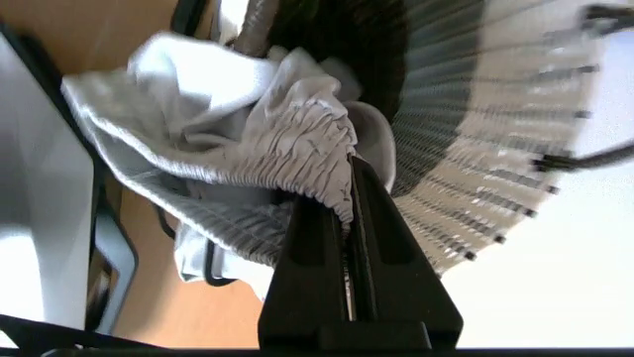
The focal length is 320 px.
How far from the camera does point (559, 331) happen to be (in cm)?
54.5

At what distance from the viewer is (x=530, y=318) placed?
58.7 centimetres

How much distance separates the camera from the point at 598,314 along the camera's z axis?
19.95 inches

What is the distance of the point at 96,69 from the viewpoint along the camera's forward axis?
498mm

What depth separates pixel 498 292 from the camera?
64.7 cm

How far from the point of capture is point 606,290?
1.665ft

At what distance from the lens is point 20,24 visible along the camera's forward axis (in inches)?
17.86

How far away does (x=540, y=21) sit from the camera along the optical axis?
0.32 m
